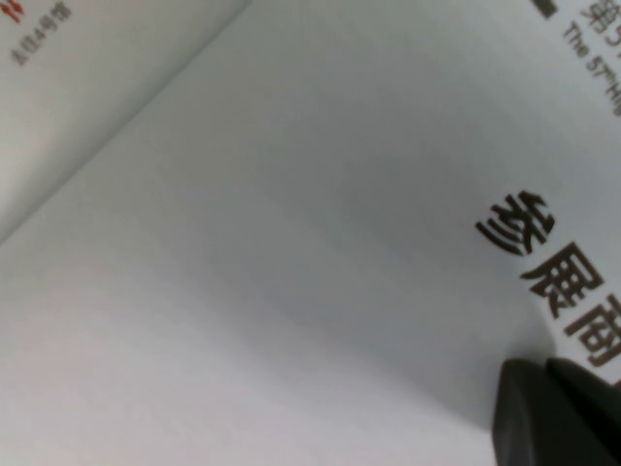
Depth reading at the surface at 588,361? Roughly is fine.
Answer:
12 centimetres
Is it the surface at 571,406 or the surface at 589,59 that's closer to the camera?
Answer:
The surface at 571,406
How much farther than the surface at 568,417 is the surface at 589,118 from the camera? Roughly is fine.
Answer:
3 centimetres
